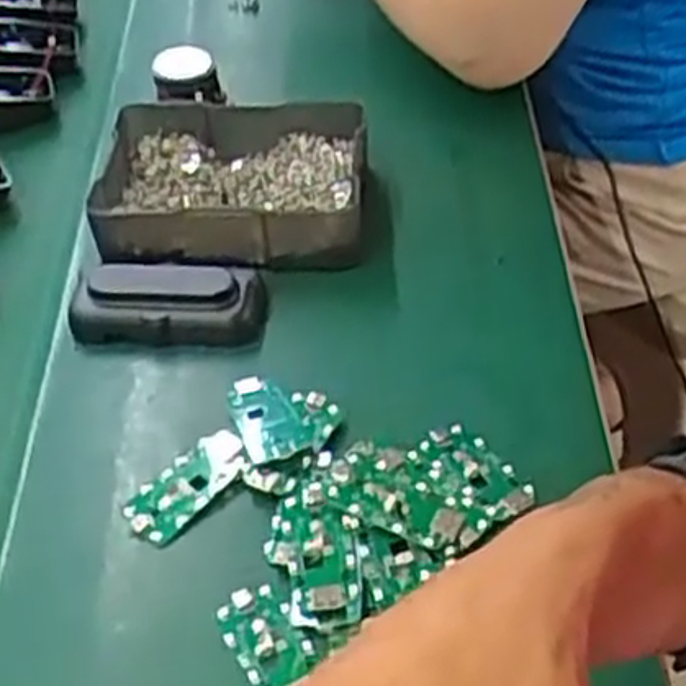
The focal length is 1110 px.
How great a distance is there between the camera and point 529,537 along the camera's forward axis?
1.023 feet

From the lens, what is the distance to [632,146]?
33.89 inches

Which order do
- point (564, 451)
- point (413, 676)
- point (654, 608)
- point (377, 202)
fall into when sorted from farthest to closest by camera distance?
point (377, 202), point (564, 451), point (654, 608), point (413, 676)

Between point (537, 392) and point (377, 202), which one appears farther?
point (377, 202)

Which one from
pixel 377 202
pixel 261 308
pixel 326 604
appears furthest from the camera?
pixel 377 202

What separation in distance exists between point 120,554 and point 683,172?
1.815 ft

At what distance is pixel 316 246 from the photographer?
2.158 ft

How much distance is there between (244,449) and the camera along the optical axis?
55.9cm

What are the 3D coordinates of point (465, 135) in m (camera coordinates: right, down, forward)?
(0.082, -0.139, 0.740)

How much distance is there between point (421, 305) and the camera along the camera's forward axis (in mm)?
638

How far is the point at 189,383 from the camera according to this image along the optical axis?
1.997ft

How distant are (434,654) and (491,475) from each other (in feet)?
0.89

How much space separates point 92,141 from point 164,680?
1.495ft

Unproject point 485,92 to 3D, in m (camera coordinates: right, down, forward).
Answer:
(0.099, -0.174, 0.770)

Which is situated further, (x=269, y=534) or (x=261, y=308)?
(x=261, y=308)

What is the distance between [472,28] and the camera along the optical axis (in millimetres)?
733

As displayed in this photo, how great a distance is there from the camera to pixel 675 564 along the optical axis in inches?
13.77

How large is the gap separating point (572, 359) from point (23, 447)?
29.4cm

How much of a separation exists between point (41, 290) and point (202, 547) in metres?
0.25

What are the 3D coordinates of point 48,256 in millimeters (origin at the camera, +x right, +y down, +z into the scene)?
(-193, -57, 734)

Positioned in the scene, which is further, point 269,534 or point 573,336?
point 573,336

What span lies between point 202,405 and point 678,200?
0.46m

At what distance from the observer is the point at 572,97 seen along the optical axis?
0.84 metres
